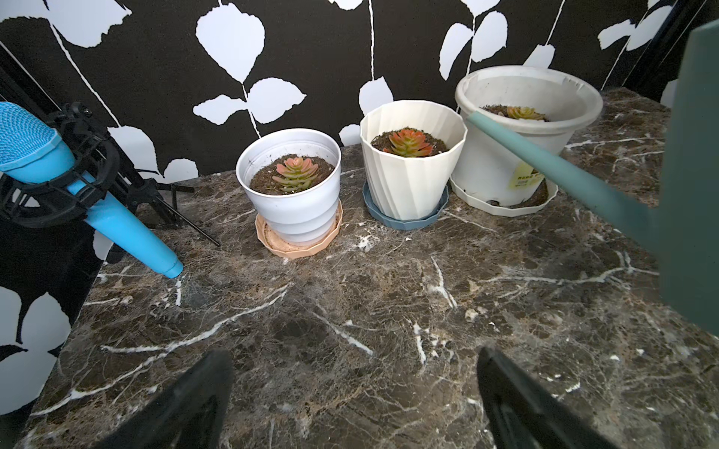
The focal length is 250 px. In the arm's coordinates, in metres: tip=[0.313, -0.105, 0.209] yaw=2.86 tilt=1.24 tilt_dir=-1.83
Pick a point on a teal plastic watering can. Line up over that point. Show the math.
Teal plastic watering can: pixel (648, 223)
Going straight down, the gripper lands at: (370, 430)
Offset right in the image ≈ 0.211 m
Offset up in the image ≈ 0.092 m
Image right, in the arm's axes = (cos(yaw), sin(yaw)) = (cos(2.86), sin(2.86)) = (-0.961, 0.278)
Image up, in the arm's axes = (-sin(yaw), cos(yaw)) = (-0.278, -0.961)
Move = offset right × image right + offset up × image up = 0.211 × (-0.961, 0.278) + 0.092 × (-0.278, -0.961) = (-0.228, -0.030) m
Goal = tip + move = (0.313, -0.105) + (-0.228, -0.030) = (0.085, -0.135) m
Distance to move = √((-0.228)² + (-0.030)²) = 0.230 m
Lined up before the move (within 0.02 m)? 0.230 ≥ 0.02, so no
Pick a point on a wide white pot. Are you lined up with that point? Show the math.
Wide white pot: pixel (408, 181)
Going straight down, the gripper lands at: (370, 430)
Offset right in the image ≈ 0.062 m
Offset up in the image ≈ 0.218 m
Image right, in the arm's axes = (cos(yaw), sin(yaw)) = (cos(2.86), sin(2.86)) = (-0.961, 0.278)
Image up, in the arm's axes = (-sin(yaw), cos(yaw)) = (-0.278, -0.961)
Move = offset right × image right + offset up × image up = 0.062 × (-0.961, 0.278) + 0.218 × (-0.278, -0.961) = (-0.120, -0.192) m
Goal = tip + move = (0.313, -0.105) + (-0.120, -0.192) = (0.193, -0.297) m
Distance to move = √((-0.120)² + (-0.192)²) = 0.226 m
Lined up (within 0.02 m)? 0.226 ≥ 0.02, so no
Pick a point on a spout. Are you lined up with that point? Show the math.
Spout: pixel (620, 209)
Going straight down, the gripper lands at: (370, 430)
Offset right in the image ≈ 0.202 m
Offset up in the image ≈ 0.106 m
Image right, in the arm's axes = (cos(yaw), sin(yaw)) = (cos(2.86), sin(2.86)) = (-0.961, 0.278)
Image up, in the arm's axes = (-sin(yaw), cos(yaw)) = (-0.278, -0.961)
Move = offset right × image right + offset up × image up = 0.202 × (-0.961, 0.278) + 0.106 × (-0.278, -0.961) = (-0.224, -0.046) m
Goal = tip + move = (0.313, -0.105) + (-0.224, -0.046) = (0.089, -0.151) m
Distance to move = √((-0.224)² + (-0.046)²) = 0.229 m
Lined up (within 0.02 m)? 0.229 ≥ 0.02, so no
